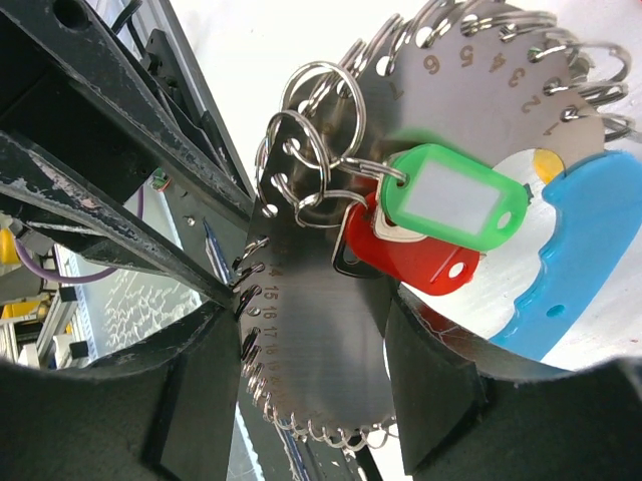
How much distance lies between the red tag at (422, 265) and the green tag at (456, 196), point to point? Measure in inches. 0.9 inches.
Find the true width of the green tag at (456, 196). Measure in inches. 0.9 inches.
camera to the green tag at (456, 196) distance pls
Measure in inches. 4.1 inches.
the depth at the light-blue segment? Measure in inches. 4.7 inches.
